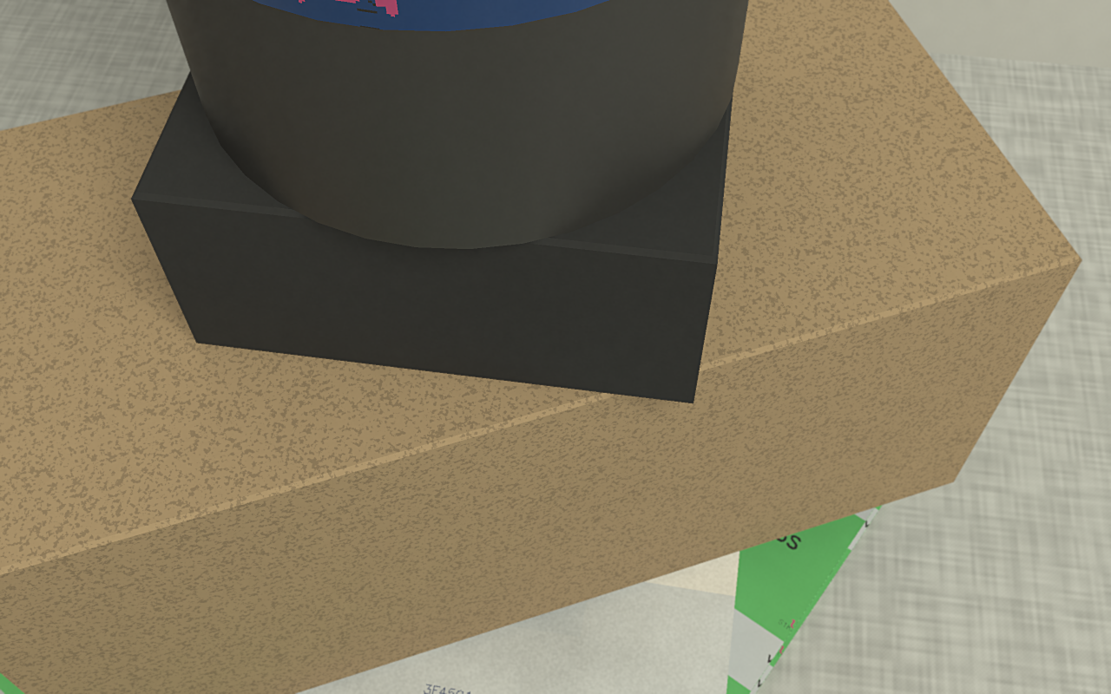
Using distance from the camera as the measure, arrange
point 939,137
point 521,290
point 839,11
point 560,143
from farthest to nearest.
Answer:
point 839,11 → point 939,137 → point 521,290 → point 560,143

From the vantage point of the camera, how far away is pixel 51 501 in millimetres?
192

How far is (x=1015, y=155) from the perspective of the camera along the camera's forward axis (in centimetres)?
39.8

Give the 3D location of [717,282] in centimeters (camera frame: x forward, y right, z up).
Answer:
(21.6, 3.0, 1.2)

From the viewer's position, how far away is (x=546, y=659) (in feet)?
0.882

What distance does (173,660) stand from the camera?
0.230 meters

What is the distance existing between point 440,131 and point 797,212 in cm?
9.6

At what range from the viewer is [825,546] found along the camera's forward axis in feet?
0.978

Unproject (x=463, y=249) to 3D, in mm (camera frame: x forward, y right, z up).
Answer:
(175, -14, 14)

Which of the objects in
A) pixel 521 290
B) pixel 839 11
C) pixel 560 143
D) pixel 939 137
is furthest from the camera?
pixel 839 11

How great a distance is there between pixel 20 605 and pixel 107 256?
2.55 inches

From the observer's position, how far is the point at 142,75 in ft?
1.387

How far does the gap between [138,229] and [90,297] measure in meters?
0.017

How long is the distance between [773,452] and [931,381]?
0.115 ft

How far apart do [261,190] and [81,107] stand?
0.273 meters

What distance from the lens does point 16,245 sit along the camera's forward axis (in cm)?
22.2

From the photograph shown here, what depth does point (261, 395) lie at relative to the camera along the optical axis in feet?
0.667

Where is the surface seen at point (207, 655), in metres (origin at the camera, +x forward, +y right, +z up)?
(0.234, -0.068, -0.061)

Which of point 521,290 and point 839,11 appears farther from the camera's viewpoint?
point 839,11

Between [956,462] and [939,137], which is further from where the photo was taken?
[956,462]

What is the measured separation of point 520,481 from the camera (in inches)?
8.56

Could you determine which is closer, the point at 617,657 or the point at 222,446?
the point at 222,446

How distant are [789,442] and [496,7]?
0.134 meters
